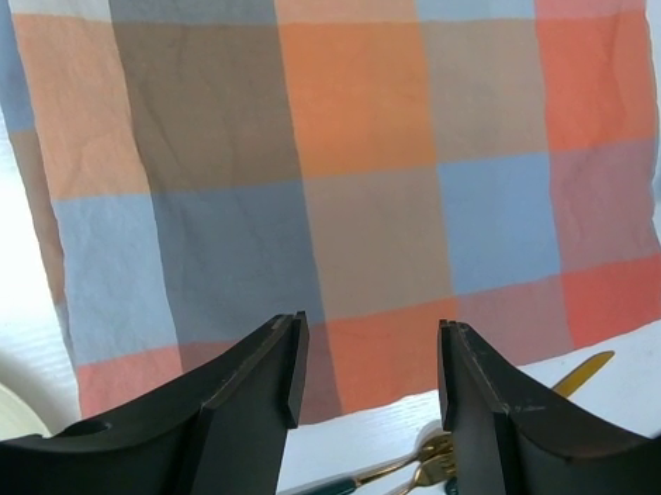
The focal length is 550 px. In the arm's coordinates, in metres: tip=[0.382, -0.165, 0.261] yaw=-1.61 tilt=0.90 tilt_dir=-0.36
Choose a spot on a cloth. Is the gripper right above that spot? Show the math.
Cloth: pixel (350, 138)
Where the gripper would land: (252, 277)
Offset right in the picture ≈ 0.067 m
Offset up in the picture ≈ 0.098 m
Picture right, in the arm's axes = (cos(yaw), sin(yaw)) = (cos(-1.61), sin(-1.61)) = (-0.039, -0.999)
Picture up, in the arm's axes = (-sin(yaw), cos(yaw)) = (0.999, -0.039)
Move = offset right · picture right + offset up · picture up = 0.067 · (-0.039, -0.999) + 0.098 · (0.999, -0.039) = (0.095, -0.071) m
New position = tip + move = (0.382, -0.165) + (0.095, -0.071) = (0.477, -0.236) m
Length of the move = √(0.095² + (-0.071)²) = 0.119 m
Lined up (within 0.02 m)? 0.119 ≥ 0.02, so no
